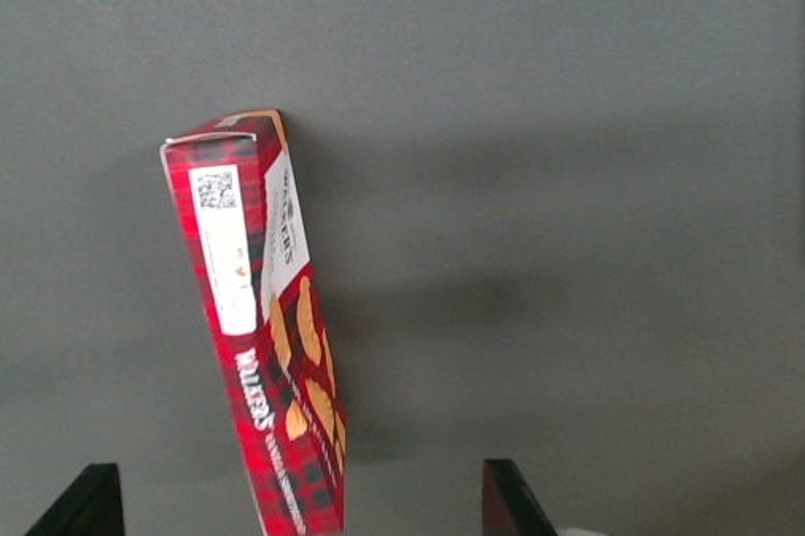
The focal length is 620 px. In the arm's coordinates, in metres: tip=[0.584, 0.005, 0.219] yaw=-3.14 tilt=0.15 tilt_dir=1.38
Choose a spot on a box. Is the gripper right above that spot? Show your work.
Box: at (228, 167)
Spot straight below the gripper: (331, 242)
Error right in the image ≈ -0.037 m
Error up in the image ≈ 0.062 m
Image right, in the arm's axes = (cos(yaw), sin(yaw)) = (cos(-3.14), sin(-3.14)) = (-1.000, -0.002)
Image up, in the arm's axes = (-sin(yaw), cos(yaw)) = (0.002, -1.000)
Move = error right · image right + error up · image up = -0.037 · (-1.000, -0.002) + 0.062 · (0.002, -1.000) = (0.037, -0.062) m
New position = tip + move = (0.584, 0.005) + (0.037, -0.062) = (0.621, -0.057) m
Distance to move = √(0.037² + (-0.062)²) = 0.072 m
Lined up (within 0.02 m)? 0.072 ≥ 0.02, so no
